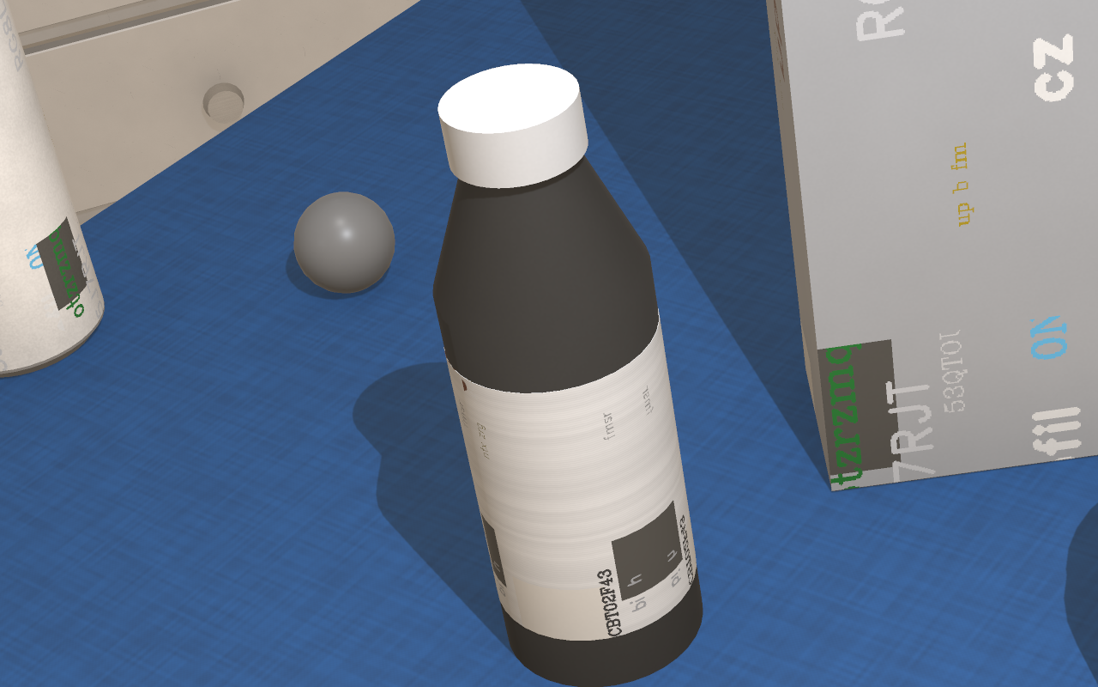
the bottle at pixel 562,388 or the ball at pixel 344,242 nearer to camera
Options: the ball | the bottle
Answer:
the bottle
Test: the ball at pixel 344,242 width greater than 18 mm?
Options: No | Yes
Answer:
Yes
